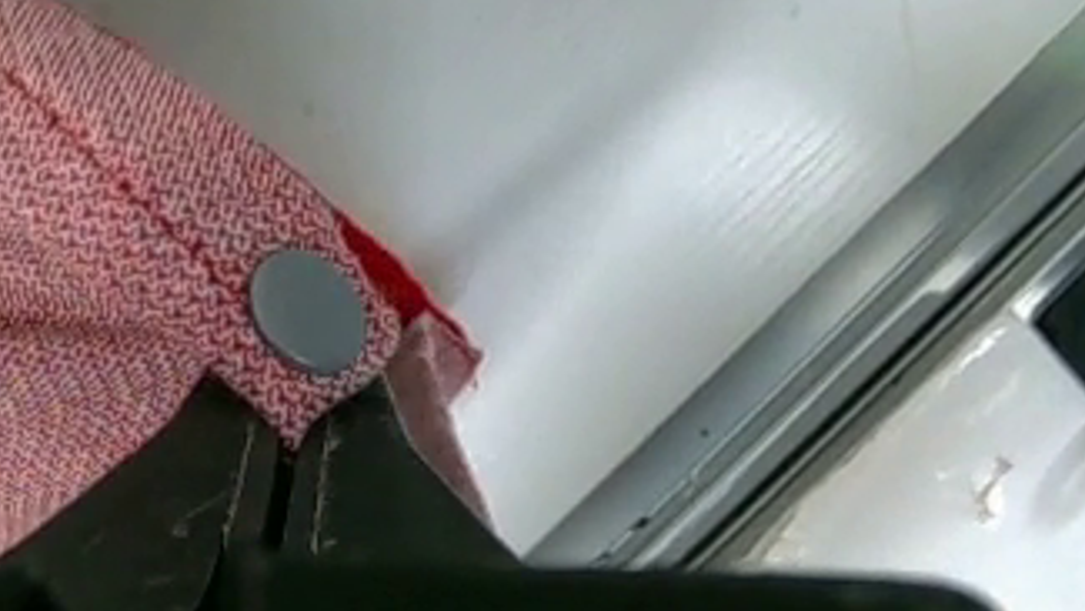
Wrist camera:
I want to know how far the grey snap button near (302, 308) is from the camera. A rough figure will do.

It's about 13cm away.

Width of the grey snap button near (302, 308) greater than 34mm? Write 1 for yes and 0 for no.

0

